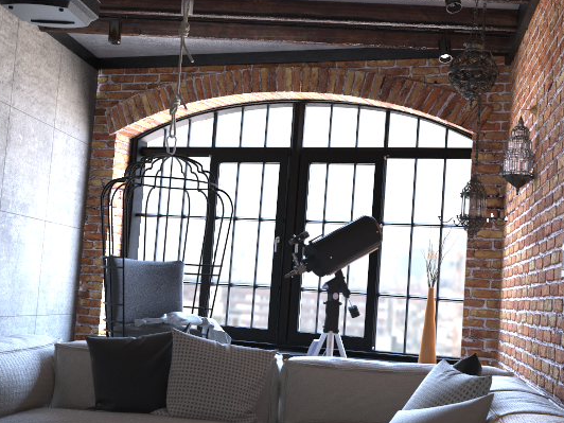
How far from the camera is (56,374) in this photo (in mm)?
4314

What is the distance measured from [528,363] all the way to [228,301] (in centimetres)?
323

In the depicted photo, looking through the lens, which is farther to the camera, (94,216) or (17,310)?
(94,216)

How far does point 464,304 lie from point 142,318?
2151mm

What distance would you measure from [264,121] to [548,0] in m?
41.5

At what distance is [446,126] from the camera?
665 centimetres

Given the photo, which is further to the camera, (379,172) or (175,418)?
(379,172)

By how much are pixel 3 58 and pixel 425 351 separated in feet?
10.9

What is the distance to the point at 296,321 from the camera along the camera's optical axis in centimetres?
702

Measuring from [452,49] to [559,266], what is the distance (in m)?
2.67

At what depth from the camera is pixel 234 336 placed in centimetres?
722

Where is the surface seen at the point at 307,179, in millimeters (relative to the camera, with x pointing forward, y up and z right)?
(7110, 240, 199)

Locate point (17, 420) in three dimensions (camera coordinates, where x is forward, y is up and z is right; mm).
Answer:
(3726, -812, -1025)

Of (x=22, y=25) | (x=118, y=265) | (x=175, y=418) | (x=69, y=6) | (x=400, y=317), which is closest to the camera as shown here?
(x=175, y=418)

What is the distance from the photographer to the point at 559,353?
3.61 metres

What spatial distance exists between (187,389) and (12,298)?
276cm

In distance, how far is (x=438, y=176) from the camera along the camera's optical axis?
4463cm

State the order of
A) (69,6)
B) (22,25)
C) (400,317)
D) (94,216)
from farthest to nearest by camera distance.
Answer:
(400,317) > (94,216) > (22,25) > (69,6)

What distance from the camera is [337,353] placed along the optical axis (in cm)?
679

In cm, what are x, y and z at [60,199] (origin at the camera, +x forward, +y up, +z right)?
(708, 9, -163)

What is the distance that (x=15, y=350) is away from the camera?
160 inches

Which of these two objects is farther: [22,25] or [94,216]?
[94,216]

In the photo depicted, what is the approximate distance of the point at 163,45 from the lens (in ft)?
23.3
